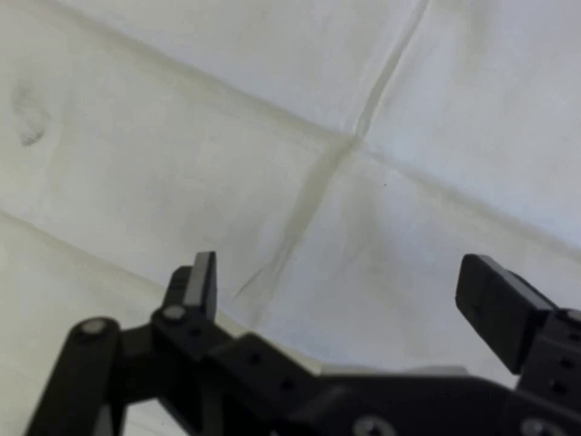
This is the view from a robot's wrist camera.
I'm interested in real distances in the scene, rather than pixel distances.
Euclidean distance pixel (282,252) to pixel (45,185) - 16.2 centimeters
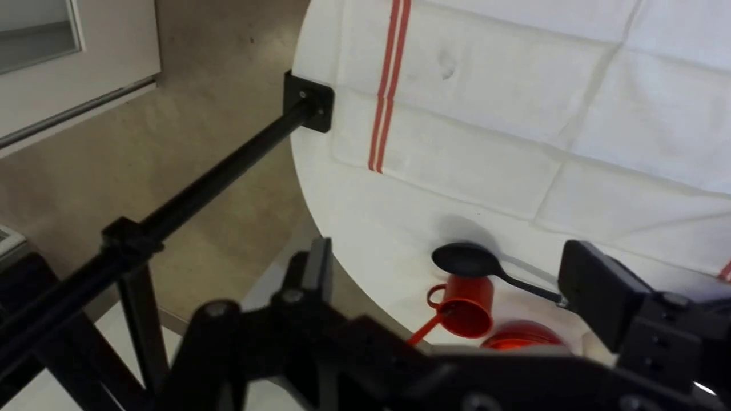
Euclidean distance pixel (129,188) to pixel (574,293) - 261.8 centimeters
